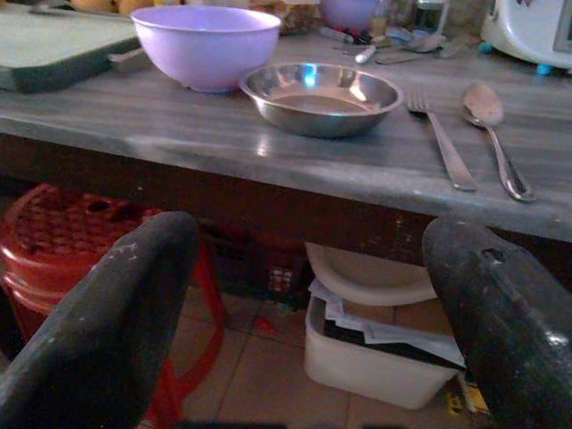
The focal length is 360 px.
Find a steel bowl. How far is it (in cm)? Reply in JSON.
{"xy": [320, 86], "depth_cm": 35.6}
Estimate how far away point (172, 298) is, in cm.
8.0
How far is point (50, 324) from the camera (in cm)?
5.8
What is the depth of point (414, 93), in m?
0.405
